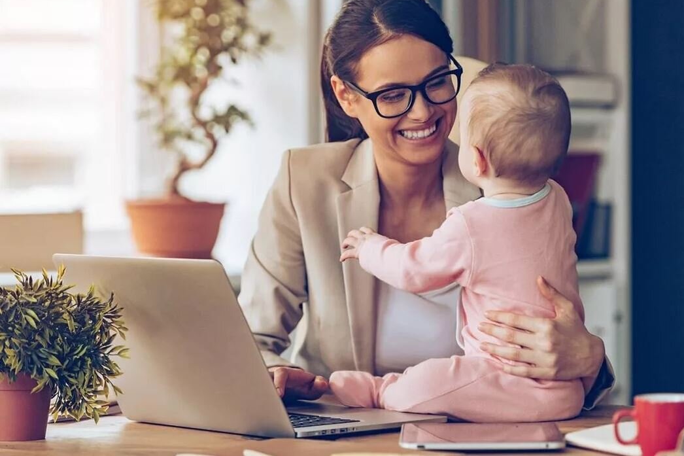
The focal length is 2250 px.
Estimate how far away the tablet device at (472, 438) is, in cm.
261.9
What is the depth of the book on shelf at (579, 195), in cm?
478.7
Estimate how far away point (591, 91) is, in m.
4.737
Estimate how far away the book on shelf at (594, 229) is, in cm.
487.3
